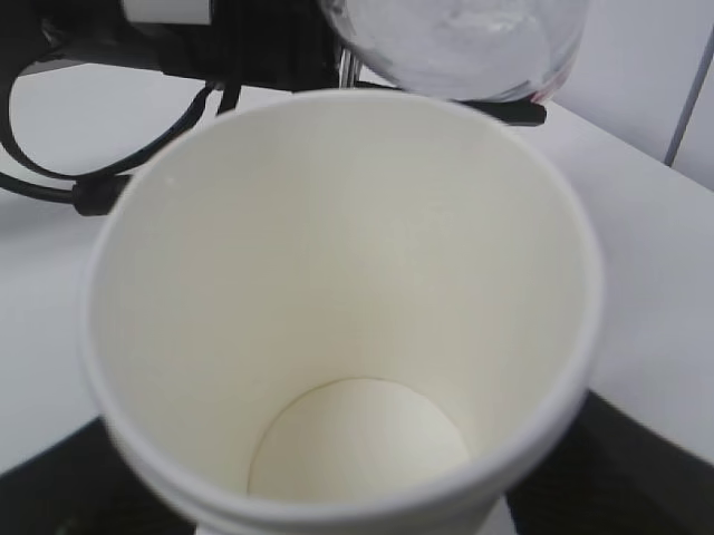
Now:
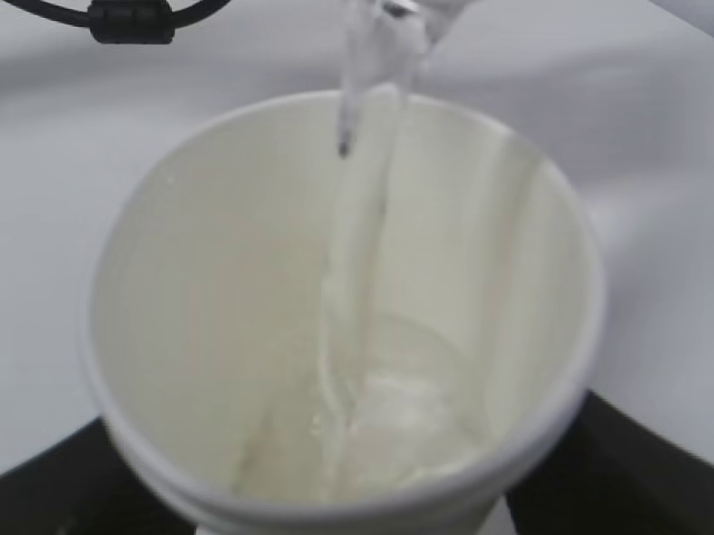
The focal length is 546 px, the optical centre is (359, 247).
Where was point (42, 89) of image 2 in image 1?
[28, 225]
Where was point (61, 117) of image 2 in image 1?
[46, 253]
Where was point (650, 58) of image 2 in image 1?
[580, 167]
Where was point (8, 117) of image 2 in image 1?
out of view
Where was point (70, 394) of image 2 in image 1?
out of view
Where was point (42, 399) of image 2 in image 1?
out of view
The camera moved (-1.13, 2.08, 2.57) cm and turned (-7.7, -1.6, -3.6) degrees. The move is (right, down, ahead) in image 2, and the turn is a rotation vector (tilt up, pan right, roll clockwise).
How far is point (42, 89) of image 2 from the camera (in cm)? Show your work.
Match in image 1: (28, 225)
Lens distortion: small
With the camera's turn undone = (28, 225) rotated by (7.7, 1.6, 3.6) degrees = (47, 131)
Disparity in y = 131 - 89 = 42 px
Pixels from centre = 131 - 247 = -116 px
Depth = (focal length * move down - pixels from centre * move ahead) / disparity = (546 * 2.08 - (-116) * 2.57) / 42 = (1135.68 - (-298.12)) / 42 = 1433.8 / 42 = 34.1 cm
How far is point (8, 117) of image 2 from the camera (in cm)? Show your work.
Match in image 1: out of view, so can't triangulate
Depth by eye ≈ 32.4 cm
